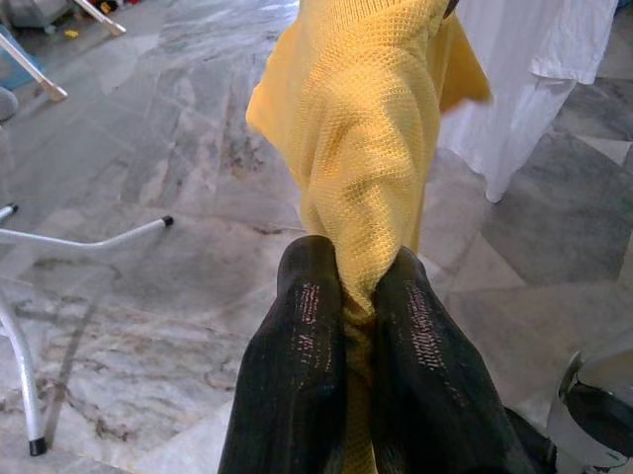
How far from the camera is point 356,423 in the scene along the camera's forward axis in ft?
0.23

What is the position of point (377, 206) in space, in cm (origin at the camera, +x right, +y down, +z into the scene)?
(1.0, -0.5, 7.5)

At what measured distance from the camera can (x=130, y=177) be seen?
1209mm

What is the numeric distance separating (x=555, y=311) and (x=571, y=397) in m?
0.50

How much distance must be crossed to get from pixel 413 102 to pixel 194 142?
4.228 ft

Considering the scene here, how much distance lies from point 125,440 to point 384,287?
35.24 inches

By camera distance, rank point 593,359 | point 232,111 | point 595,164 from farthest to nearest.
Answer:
point 232,111 → point 595,164 → point 593,359

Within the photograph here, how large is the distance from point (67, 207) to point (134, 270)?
0.35 meters

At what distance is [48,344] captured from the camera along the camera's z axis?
0.91 m

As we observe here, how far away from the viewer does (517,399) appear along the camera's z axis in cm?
75.4

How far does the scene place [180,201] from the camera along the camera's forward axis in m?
1.13

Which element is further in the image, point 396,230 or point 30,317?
point 30,317

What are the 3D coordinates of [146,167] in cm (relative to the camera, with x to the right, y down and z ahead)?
(-53.9, -20.8, 122.8)

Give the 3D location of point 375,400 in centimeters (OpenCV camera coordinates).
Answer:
(0.9, 2.9, 6.9)

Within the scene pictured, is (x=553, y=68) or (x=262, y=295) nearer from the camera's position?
(x=553, y=68)

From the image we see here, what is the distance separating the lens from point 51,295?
988 millimetres

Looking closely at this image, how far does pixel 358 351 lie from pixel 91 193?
132.3cm

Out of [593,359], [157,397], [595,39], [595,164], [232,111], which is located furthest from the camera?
[232,111]

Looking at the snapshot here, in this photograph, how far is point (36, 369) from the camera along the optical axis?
87.7cm

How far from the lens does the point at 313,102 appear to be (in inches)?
3.91

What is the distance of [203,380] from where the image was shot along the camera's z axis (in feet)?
2.71

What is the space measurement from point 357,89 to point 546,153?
1225 mm

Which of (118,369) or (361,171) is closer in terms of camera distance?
(361,171)
